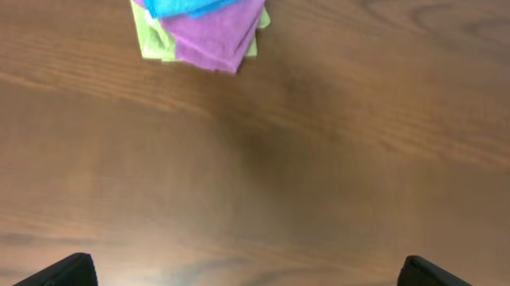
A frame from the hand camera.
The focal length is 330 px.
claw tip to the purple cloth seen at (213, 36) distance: 36.3cm
